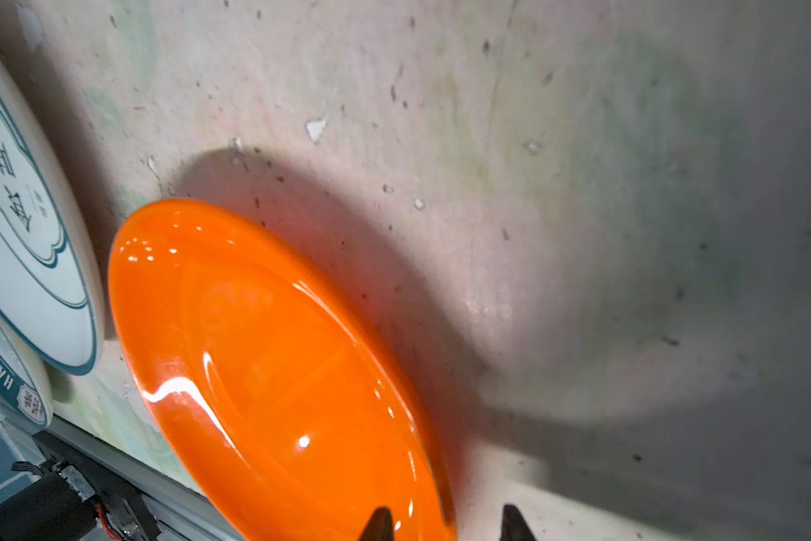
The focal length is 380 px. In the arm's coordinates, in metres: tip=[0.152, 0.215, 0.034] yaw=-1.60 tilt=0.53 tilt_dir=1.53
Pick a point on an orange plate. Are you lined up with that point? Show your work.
Orange plate: pixel (265, 376)
Where the gripper would land: (448, 506)
Error right in the image: about -0.075 m
Error up in the image: about 0.009 m
Image right, in the arm's axes = (cos(yaw), sin(yaw)) = (cos(-1.60), sin(-1.60)) = (-0.029, -1.000)
Image up, in the arm's axes = (-sin(yaw), cos(yaw)) = (1.000, -0.029)
Move = error right * image right + error up * image up = -0.075 * (-0.029, -1.000) + 0.009 * (1.000, -0.029) = (0.011, 0.075) m
Goal = tip + move = (0.152, 0.215) + (0.011, 0.075) = (0.163, 0.290) m
Distance to move = sqrt(0.011^2 + 0.075^2) = 0.076 m
Lined up (within 0.02 m)? 0.076 >= 0.02, so no
